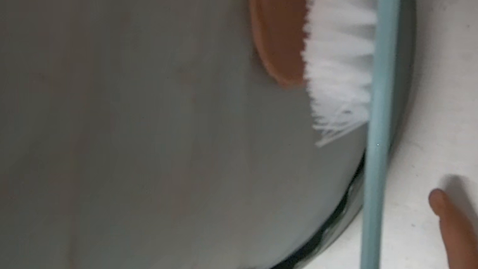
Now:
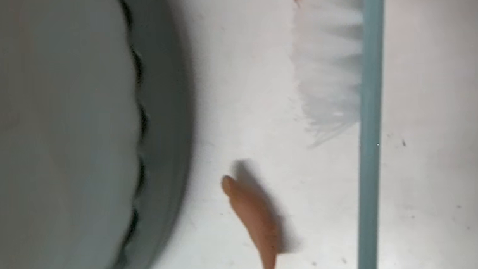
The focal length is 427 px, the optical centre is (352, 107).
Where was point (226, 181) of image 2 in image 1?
[437, 195]
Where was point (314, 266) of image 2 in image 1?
out of view
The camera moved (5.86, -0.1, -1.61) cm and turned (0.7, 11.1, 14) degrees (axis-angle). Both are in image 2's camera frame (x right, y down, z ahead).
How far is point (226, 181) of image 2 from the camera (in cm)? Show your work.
Same point in image 1: (437, 195)
Lens distortion: small, but non-square pixels can throw off triangulation
Depth ≈ 17.4 cm
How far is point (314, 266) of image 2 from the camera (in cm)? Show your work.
Same point in image 1: out of view, so can't triangulate
Depth ≈ 16.7 cm
